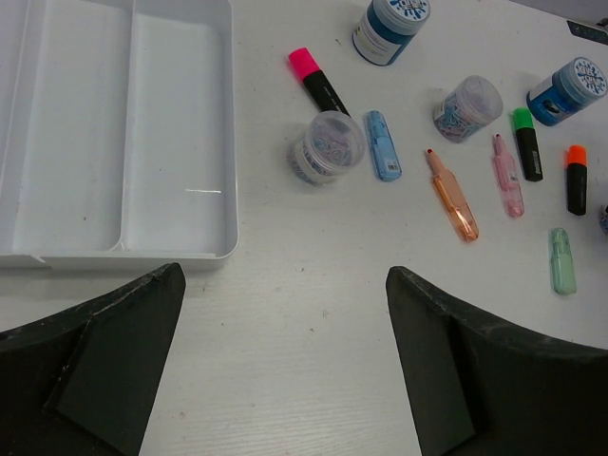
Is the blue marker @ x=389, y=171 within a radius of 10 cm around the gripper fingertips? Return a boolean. False
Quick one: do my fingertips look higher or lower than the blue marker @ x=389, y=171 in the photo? Lower
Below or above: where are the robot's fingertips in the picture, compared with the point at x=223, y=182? Below
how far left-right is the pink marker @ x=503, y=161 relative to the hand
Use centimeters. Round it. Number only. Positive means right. 27
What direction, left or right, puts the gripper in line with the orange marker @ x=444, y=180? right
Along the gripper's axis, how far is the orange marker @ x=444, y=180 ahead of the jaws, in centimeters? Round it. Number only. 23
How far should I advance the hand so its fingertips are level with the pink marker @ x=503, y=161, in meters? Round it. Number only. 0.29
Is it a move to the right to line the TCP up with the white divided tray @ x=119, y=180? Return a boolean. False
